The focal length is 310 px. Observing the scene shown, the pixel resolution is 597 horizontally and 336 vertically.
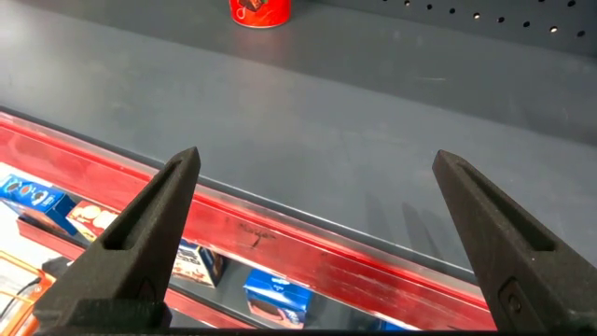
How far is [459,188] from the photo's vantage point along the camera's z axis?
10.4 centimetres

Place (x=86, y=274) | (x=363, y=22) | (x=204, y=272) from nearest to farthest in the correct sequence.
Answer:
1. (x=86, y=274)
2. (x=363, y=22)
3. (x=204, y=272)

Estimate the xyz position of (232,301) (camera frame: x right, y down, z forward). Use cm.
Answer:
(-10.6, 21.6, 49.5)

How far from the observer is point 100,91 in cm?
22.9

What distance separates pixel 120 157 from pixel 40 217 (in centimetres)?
51.0

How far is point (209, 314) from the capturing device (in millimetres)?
502

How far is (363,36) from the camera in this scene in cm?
28.5

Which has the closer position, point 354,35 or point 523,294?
point 523,294

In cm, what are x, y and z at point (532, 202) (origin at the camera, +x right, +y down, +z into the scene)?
(13.5, 2.0, 17.6)

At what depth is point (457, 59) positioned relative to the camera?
26.7 centimetres

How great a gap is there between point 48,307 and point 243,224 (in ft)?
0.368

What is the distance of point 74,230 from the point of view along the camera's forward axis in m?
0.569

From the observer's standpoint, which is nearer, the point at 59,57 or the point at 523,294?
the point at 523,294

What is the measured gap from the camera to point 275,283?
0.403 m

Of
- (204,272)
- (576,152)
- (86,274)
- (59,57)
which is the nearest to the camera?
(86,274)

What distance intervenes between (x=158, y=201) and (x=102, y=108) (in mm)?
167

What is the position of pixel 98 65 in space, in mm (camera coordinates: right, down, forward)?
(-164, -84, 250)

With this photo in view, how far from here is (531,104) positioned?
0.230m

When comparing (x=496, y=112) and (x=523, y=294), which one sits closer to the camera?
(x=523, y=294)

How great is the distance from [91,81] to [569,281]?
293mm

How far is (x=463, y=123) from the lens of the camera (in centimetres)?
21.5

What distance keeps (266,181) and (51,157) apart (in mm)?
151

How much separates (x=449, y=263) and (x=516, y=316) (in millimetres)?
77
